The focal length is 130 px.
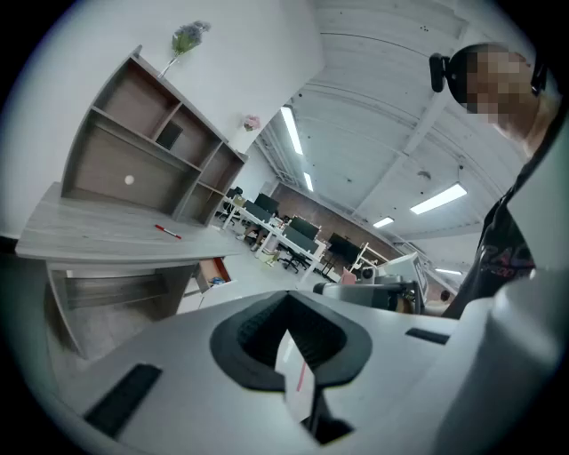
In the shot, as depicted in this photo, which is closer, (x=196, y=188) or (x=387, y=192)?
(x=196, y=188)

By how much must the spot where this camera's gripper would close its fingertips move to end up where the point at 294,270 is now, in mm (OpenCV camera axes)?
(221, 1166, 3512)

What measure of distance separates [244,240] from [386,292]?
3.648m

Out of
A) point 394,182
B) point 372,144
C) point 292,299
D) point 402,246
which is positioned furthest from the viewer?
point 402,246

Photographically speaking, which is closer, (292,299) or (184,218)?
(292,299)

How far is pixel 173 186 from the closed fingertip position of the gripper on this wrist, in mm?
923

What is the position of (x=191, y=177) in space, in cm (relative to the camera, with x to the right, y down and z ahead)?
(-55.3, -28.9, 66.4)

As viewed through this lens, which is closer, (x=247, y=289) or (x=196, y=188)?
(x=196, y=188)

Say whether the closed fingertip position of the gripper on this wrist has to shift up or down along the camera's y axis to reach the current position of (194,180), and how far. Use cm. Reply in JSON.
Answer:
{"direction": "up", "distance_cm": 31.4}

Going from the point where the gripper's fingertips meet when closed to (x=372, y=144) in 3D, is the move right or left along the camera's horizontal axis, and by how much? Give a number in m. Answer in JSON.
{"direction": "right", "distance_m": 1.442}

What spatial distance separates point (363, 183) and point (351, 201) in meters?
1.263

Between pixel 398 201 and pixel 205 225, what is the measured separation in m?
3.677

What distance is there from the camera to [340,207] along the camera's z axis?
4916 mm

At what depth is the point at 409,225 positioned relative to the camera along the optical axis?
3.068m

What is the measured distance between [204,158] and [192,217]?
44.9cm

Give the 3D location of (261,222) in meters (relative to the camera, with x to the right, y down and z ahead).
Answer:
(-0.547, -0.092, 2.951)

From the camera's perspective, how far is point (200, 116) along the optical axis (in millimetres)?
468

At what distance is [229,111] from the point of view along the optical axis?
0.681 metres

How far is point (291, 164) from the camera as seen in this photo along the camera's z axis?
4327 mm

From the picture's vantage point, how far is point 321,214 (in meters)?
5.072

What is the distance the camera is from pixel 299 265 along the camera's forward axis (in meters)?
4.156

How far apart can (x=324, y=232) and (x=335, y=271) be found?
5.079 feet

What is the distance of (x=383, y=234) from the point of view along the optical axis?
14.933ft

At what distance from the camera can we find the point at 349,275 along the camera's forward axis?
2.998m

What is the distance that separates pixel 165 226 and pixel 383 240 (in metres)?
5.894

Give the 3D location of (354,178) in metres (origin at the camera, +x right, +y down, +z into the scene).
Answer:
(1.690, -1.215, 3.045)

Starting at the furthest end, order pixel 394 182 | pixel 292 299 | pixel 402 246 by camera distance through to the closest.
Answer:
pixel 402 246, pixel 394 182, pixel 292 299
